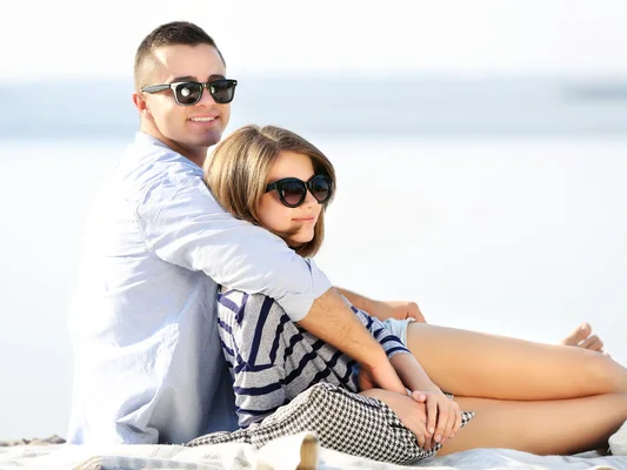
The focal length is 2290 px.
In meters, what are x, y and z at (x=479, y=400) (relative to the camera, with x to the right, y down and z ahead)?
(0.55, 0.55, 7.56)

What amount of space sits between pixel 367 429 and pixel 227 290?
0.71 metres

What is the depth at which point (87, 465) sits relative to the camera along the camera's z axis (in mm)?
6171

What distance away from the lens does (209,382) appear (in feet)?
24.1

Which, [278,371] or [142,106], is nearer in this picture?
[278,371]

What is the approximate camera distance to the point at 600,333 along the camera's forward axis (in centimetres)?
1199

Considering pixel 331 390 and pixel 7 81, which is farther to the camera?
pixel 7 81

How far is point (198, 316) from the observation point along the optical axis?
7.22 metres

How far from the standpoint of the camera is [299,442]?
5.57m

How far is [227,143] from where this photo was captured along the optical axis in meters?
7.22

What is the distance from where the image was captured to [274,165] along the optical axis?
7.09 meters

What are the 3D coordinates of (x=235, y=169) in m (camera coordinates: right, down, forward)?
(-0.24, -0.20, 7.12)

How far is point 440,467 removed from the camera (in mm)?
6693

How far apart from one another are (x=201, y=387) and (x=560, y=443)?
117cm

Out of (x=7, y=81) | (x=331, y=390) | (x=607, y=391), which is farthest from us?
(x=7, y=81)

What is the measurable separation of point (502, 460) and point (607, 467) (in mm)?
824

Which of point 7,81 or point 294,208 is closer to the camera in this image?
point 294,208

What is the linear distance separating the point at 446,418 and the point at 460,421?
102 mm

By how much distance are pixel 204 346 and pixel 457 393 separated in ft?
3.00

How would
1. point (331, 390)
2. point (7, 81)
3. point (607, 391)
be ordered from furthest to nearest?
point (7, 81), point (607, 391), point (331, 390)

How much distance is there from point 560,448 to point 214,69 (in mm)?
1863

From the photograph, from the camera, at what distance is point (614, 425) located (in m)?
7.56

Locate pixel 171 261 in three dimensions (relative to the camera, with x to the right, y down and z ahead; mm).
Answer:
(-445, 83, 7170)
